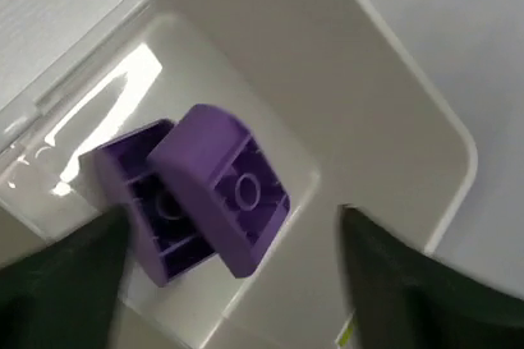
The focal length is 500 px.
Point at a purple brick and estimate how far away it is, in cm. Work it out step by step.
Location: (212, 187)
Edge pixels: (179, 122), (271, 243)
Size in the image = √((271 − 179)² + (243 − 122)²) = 152 px
Actual size ≈ 5.6 cm
Depth = focal length × actual size ÷ size in the image = 500 × 5.6 ÷ 152 = 18.4 cm
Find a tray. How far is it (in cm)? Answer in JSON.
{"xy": [404, 91], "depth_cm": 20.2}
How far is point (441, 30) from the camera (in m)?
0.333
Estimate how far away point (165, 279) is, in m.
0.192
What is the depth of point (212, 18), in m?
0.234
